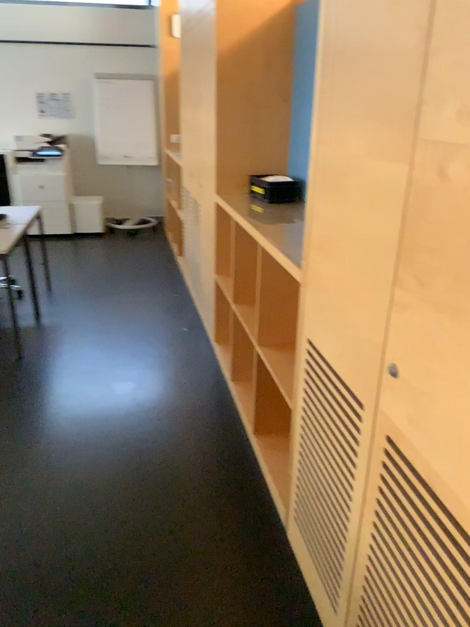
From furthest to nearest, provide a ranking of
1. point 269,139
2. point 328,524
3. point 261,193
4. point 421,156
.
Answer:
point 269,139, point 261,193, point 328,524, point 421,156

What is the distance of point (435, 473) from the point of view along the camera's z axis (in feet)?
3.27

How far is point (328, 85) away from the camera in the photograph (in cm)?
138

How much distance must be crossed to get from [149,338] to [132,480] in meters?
1.50

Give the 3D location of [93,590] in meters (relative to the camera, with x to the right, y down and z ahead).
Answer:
(-0.49, 0.98, 1.80)

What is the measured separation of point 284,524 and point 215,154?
2054 mm

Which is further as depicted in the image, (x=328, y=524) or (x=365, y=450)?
(x=328, y=524)

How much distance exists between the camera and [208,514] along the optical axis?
214cm

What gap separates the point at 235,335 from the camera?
3062 mm

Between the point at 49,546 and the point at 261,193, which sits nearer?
the point at 49,546

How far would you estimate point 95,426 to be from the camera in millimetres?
2707

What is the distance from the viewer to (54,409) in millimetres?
2848

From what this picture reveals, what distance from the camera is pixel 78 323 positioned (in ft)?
12.8

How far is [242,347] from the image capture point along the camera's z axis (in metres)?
2.90

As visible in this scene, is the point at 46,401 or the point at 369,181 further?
the point at 46,401

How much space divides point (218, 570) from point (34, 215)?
3165 mm

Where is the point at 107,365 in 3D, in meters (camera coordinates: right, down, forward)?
(-0.81, 0.37, 3.32)

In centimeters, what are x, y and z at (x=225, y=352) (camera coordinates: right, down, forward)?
(-6, 30, 340)

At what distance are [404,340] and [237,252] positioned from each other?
1.90 meters

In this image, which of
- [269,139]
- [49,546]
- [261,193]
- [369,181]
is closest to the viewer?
[369,181]

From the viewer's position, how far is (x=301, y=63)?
283 centimetres

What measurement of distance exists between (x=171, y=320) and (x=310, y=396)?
2400 millimetres

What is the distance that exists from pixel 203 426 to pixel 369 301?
1.68 m
